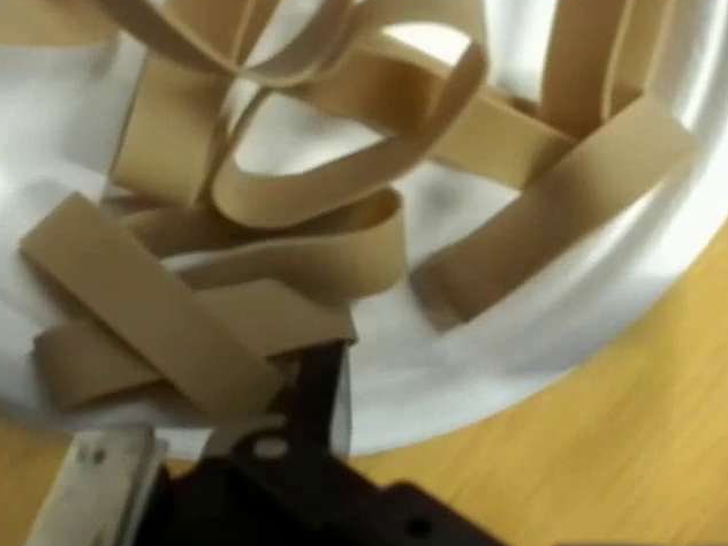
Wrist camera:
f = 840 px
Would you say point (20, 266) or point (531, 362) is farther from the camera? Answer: Point (531, 362)
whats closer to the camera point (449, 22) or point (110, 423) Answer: Point (449, 22)
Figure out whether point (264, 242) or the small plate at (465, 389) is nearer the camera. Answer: Point (264, 242)
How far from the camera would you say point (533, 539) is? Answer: 0.212 m
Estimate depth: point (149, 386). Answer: 0.160 m
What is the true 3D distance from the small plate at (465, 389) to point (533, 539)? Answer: 0.056 m
